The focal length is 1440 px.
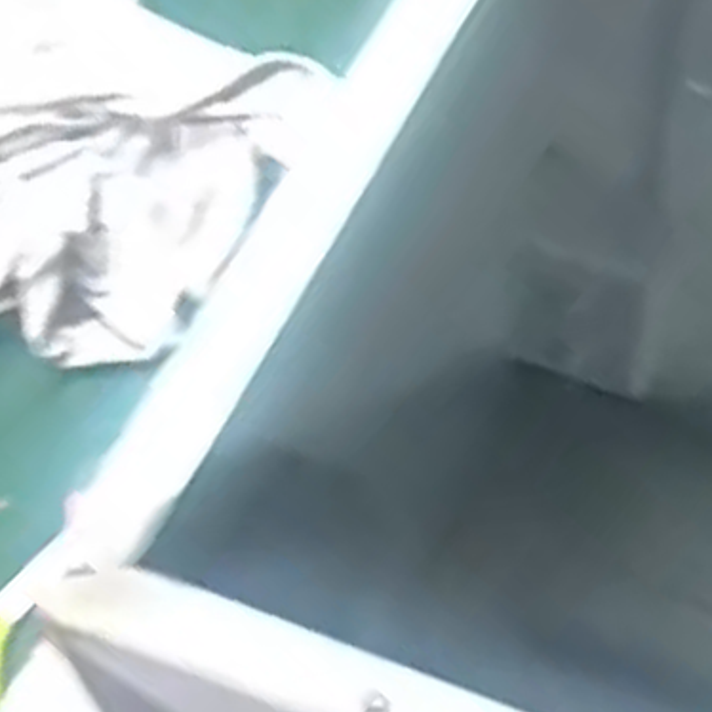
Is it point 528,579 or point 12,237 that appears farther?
point 12,237

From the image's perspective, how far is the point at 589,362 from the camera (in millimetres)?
578

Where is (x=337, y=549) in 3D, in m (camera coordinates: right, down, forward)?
(-0.008, 0.086, 0.640)

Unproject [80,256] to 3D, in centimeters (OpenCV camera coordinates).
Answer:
(-13.3, -4.7, 71.9)

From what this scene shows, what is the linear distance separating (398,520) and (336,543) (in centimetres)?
3.0

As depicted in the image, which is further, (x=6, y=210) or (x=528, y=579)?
(x=6, y=210)

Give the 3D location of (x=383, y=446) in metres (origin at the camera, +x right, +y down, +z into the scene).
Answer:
(0.012, 0.040, 0.636)

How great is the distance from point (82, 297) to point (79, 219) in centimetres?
4.6

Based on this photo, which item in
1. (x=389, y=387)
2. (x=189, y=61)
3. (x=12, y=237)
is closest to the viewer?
(x=389, y=387)

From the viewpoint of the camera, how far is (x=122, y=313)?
2.312ft

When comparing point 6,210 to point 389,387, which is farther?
point 6,210

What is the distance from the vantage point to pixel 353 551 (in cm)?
64.1

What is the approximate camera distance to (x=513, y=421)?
63.9 centimetres

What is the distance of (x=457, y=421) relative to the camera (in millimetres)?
637

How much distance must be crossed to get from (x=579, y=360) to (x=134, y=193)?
0.883 feet

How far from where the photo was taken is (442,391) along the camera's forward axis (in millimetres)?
630

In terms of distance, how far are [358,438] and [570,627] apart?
0.420ft

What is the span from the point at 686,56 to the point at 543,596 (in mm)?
255

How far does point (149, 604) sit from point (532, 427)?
1.215ft

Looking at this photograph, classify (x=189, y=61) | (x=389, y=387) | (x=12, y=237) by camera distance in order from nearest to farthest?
(x=389, y=387) < (x=12, y=237) < (x=189, y=61)

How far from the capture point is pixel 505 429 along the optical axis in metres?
0.640

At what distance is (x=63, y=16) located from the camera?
0.840m

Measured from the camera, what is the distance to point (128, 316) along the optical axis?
2.316ft
